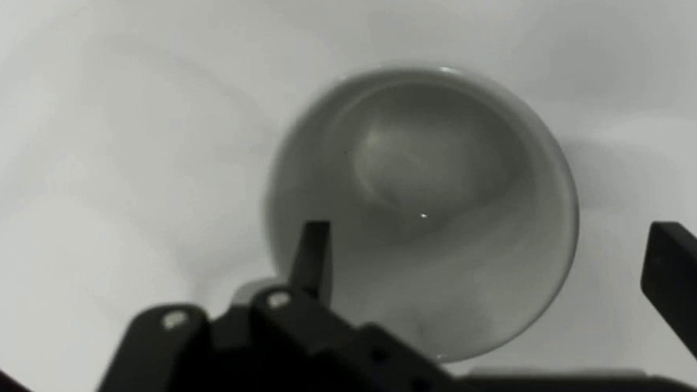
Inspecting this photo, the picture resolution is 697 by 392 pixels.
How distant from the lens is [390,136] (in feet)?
0.80

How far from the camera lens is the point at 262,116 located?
0.26 meters

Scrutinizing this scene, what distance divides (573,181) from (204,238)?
17.5 centimetres

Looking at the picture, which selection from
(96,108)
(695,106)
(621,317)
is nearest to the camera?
(695,106)

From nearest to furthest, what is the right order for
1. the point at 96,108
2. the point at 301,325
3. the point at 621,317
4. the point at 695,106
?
the point at 301,325, the point at 695,106, the point at 621,317, the point at 96,108

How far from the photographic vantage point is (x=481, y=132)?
235 millimetres

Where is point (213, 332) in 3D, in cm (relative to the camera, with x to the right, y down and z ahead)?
(-2.6, 2.6, 11.5)

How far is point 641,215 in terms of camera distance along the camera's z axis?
0.24m

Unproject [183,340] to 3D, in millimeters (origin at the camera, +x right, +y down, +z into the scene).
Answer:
(-29, 25, 104)

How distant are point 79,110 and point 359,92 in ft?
0.46

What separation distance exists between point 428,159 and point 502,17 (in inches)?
2.56

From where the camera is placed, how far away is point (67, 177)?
295 millimetres

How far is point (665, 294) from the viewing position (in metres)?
0.14

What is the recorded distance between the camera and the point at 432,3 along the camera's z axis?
234 mm

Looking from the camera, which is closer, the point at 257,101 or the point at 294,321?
the point at 294,321

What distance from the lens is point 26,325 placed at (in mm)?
330

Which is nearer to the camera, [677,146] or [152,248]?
[677,146]

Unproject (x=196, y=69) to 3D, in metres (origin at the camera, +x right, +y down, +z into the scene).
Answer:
(-0.068, -0.057, 0.264)

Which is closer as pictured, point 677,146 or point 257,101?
point 677,146

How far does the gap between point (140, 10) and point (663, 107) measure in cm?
22.6

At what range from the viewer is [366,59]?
0.25m

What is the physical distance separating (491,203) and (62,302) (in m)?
0.23

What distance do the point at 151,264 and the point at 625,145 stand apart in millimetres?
231
